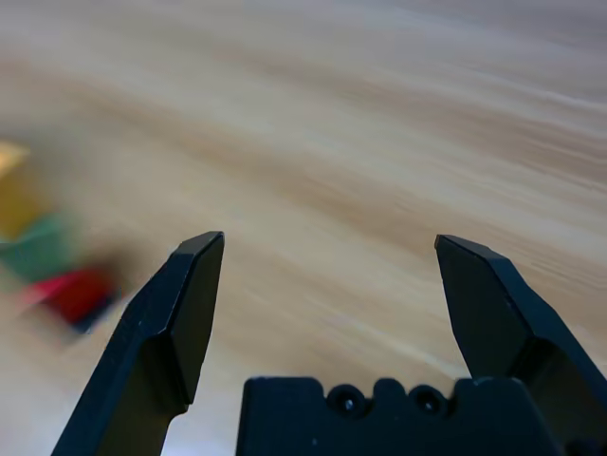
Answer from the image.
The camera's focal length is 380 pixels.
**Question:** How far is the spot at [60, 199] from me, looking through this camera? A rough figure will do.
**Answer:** Close to 36 cm.

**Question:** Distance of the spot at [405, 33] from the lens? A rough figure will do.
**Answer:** 50 cm from the camera.

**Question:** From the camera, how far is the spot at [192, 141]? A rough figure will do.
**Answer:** Close to 41 cm.

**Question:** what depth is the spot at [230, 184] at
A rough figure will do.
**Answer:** The depth is 36 cm.

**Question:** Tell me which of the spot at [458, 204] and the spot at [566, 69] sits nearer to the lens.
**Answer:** That would be the spot at [458, 204].

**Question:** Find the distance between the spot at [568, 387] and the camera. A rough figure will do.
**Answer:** Around 7 cm.

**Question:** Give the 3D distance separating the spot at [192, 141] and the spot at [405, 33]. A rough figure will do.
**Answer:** Roughly 32 cm.

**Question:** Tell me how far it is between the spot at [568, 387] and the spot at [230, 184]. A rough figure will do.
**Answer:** It comes to 32 cm.

